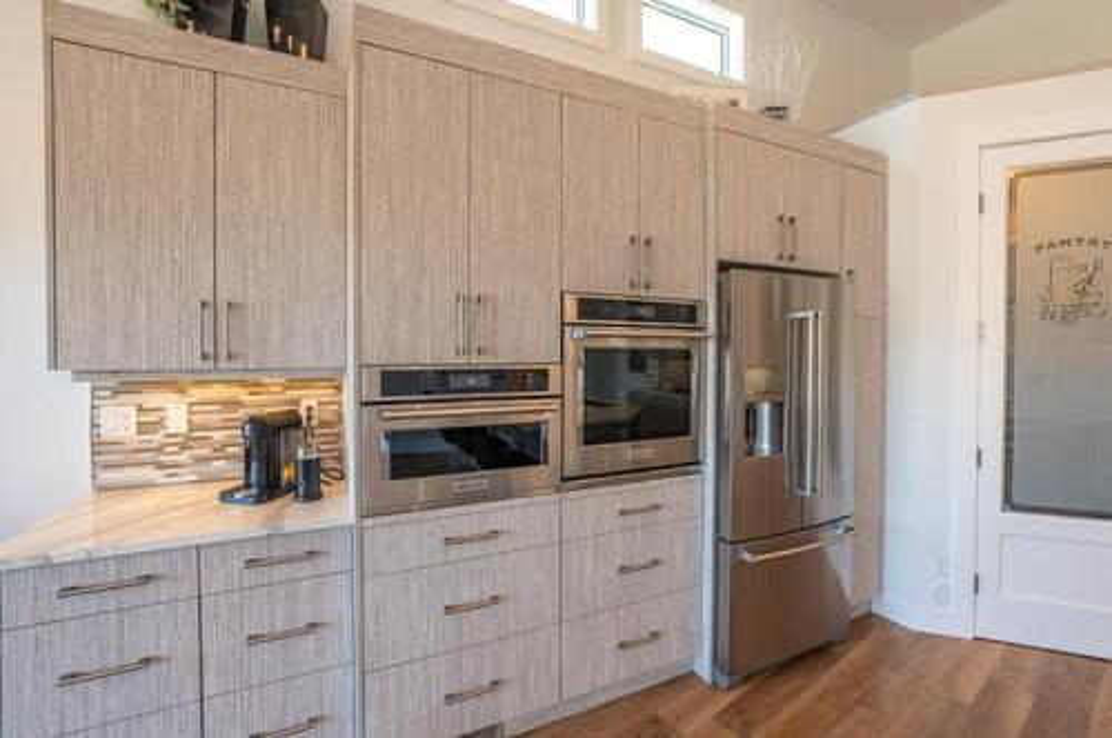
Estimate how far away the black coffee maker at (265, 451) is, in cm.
208.4
